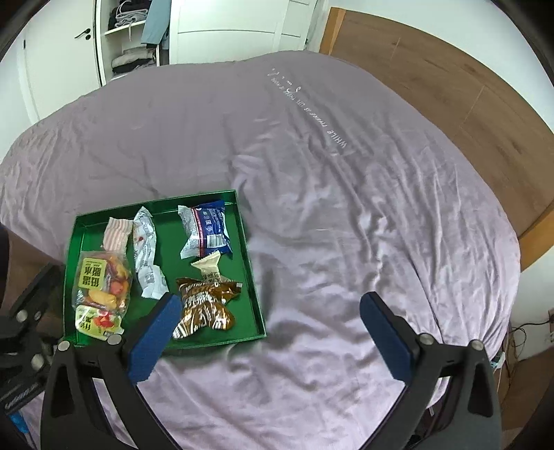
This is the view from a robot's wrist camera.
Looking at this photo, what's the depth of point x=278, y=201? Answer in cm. It's roughly 34.2 cm from the lens.
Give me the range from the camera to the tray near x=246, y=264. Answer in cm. I'd estimate 28.4 cm.
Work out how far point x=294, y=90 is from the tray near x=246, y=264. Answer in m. Just about 0.600 m.
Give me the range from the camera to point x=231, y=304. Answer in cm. The depth is 26.2 cm.
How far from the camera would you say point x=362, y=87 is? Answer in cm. About 49.8 cm from the camera.
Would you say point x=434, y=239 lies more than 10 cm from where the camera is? Yep
